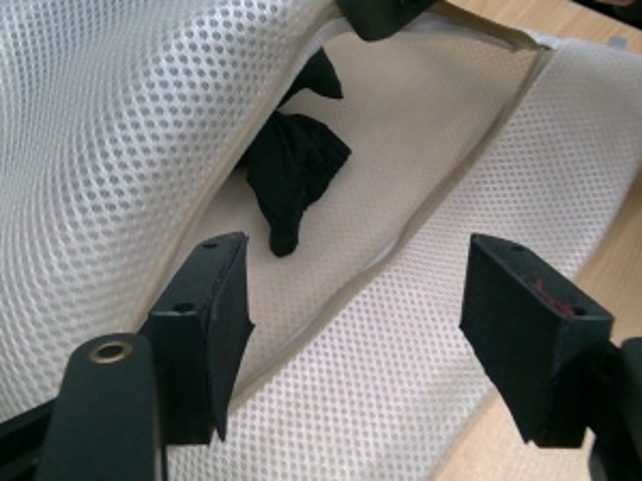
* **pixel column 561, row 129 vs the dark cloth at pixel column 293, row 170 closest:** the dark cloth at pixel column 293, row 170
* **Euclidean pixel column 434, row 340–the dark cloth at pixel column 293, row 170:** 10.8 centimeters
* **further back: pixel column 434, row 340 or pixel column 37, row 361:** pixel column 434, row 340
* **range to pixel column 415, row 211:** 26.3 centimeters
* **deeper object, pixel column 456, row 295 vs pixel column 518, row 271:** pixel column 456, row 295
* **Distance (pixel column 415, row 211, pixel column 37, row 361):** 19.3 centimeters
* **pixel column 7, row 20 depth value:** 19.2 centimeters
